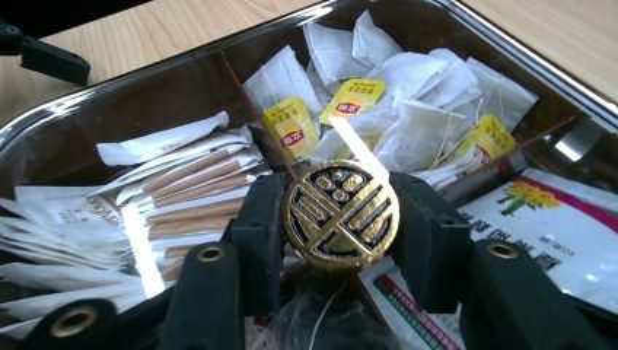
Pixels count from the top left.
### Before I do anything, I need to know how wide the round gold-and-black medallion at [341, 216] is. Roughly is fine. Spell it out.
three centimetres

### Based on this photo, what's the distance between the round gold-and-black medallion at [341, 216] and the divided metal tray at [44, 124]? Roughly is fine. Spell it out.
sixteen centimetres

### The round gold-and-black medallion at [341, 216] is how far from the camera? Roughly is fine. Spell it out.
nine centimetres

